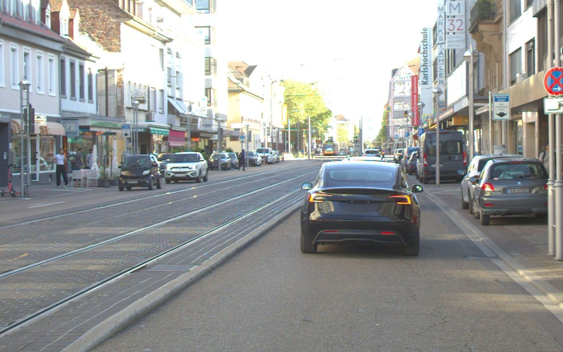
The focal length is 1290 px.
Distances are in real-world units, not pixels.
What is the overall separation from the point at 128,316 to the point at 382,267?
725 cm

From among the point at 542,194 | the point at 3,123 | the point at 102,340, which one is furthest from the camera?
the point at 3,123

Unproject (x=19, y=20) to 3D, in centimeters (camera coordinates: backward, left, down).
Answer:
(-5923, 1204, -708)

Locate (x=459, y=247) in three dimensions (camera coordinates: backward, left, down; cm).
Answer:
(-2270, -313, 124)

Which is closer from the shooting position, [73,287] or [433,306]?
[433,306]

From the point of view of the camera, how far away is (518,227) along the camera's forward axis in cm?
2742

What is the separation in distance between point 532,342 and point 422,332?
1017 millimetres

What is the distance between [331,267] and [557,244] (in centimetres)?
580

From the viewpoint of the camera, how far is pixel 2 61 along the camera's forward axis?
187 ft

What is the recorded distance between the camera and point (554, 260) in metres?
19.2

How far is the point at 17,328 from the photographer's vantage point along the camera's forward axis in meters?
11.4

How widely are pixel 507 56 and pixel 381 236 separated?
4711cm

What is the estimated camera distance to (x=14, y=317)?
12078 millimetres

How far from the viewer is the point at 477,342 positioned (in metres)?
11.1

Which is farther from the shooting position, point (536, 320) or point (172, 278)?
point (172, 278)

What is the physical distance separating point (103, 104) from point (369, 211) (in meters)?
60.0

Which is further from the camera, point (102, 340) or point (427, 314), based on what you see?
point (427, 314)

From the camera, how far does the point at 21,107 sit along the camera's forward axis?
60092 mm

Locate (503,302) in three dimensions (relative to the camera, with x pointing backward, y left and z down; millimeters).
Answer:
(-14187, -2436, 1376)

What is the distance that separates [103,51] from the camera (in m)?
78.4

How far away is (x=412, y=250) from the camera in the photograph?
18.8 metres

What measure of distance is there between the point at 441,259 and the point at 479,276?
2818 mm

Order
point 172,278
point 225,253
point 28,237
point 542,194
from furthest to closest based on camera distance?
1. point 542,194
2. point 28,237
3. point 225,253
4. point 172,278
